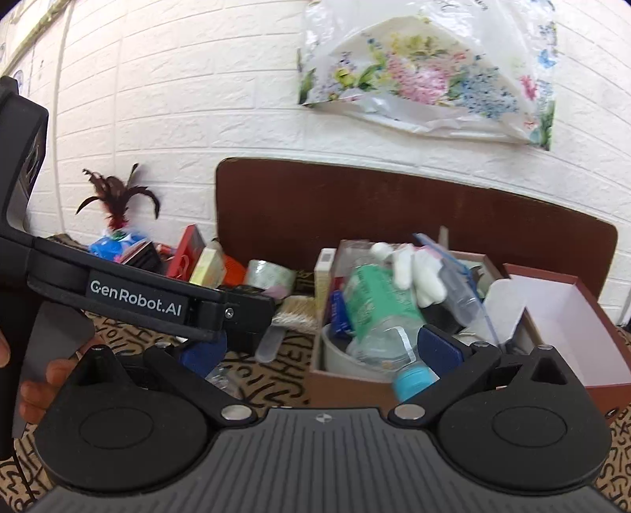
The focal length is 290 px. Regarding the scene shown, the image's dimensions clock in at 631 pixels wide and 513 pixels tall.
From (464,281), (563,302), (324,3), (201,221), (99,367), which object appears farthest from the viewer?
(201,221)

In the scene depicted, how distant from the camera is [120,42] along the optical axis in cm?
45.4

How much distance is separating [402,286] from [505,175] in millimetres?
361

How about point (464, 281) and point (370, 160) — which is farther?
point (370, 160)

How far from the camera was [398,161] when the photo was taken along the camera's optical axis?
48.4 cm

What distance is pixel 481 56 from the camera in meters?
0.31

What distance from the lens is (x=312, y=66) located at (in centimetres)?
39.3

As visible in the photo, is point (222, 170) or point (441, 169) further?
point (222, 170)

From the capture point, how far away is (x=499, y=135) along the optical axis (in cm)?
40.9

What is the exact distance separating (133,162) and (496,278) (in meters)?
0.79

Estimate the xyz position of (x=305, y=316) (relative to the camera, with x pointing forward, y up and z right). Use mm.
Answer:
(454, -94, -29)

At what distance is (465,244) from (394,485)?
0.51m

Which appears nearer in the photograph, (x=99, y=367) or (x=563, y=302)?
(x=99, y=367)

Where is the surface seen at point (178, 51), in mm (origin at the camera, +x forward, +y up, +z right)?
(458, 435, -310)

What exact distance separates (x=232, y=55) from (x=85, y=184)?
56.4cm

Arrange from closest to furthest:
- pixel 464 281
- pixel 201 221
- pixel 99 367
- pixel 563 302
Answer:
1. pixel 99 367
2. pixel 464 281
3. pixel 563 302
4. pixel 201 221

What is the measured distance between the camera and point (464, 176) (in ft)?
1.54

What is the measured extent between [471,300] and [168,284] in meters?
0.29

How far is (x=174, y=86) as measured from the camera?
0.49 metres

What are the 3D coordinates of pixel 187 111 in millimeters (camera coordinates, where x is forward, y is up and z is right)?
(508, 297, -281)

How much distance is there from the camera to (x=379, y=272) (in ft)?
0.96

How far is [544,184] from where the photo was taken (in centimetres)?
44.0

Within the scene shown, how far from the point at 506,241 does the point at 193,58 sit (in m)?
0.71
